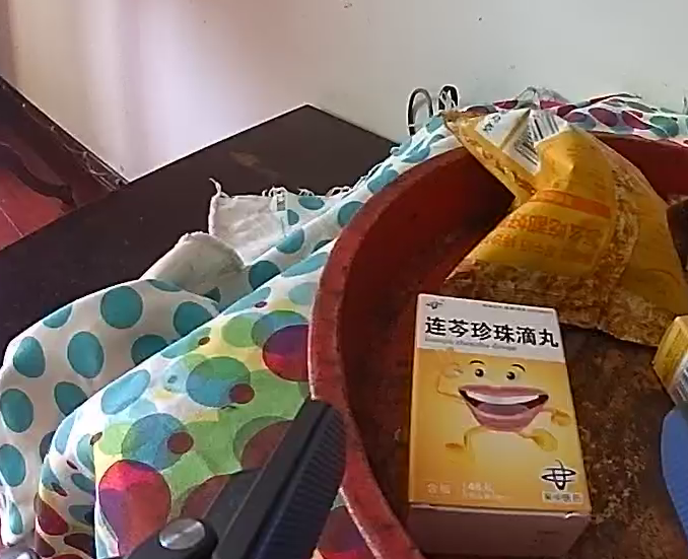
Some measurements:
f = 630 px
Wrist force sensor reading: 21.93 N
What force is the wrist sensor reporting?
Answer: The wrist sensor is reporting 21.93 N.
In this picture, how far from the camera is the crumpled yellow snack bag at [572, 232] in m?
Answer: 0.221 m
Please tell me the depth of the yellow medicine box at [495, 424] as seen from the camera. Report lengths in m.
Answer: 0.176 m
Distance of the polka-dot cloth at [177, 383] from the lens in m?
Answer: 0.228 m
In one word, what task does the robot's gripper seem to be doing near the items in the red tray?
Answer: Grasping
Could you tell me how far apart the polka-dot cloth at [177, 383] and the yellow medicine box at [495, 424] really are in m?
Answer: 0.119 m
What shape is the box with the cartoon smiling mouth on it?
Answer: It is a rectangular box.
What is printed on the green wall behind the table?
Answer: Nothing; the wall is plain and whitish.
